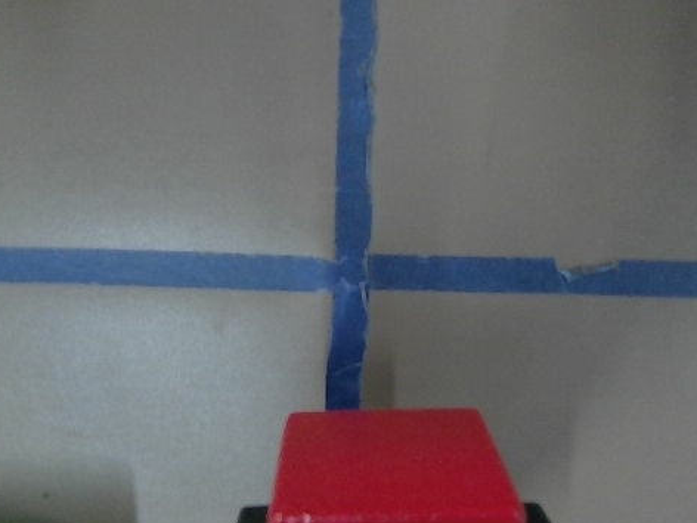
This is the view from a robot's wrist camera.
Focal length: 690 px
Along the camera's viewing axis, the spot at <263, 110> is 7.0 in out.
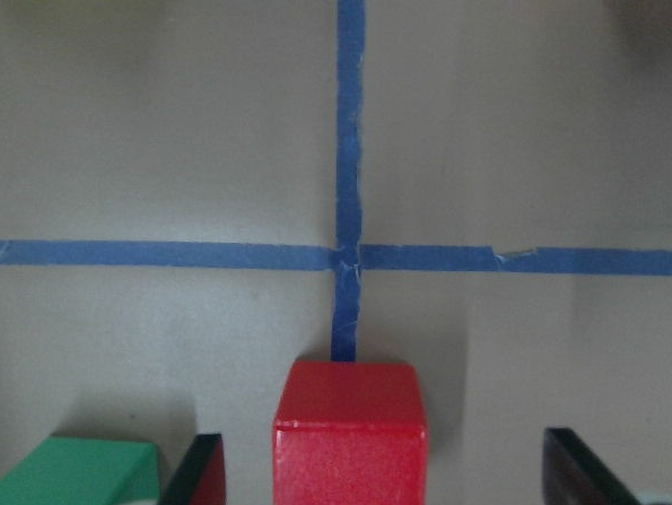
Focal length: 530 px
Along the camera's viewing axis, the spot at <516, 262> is 7.8 in out.
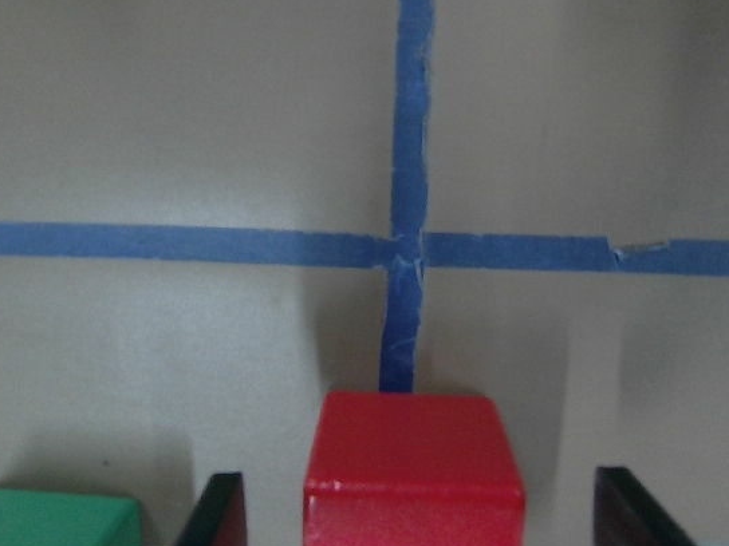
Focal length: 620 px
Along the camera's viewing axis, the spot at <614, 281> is 6.7 in out.
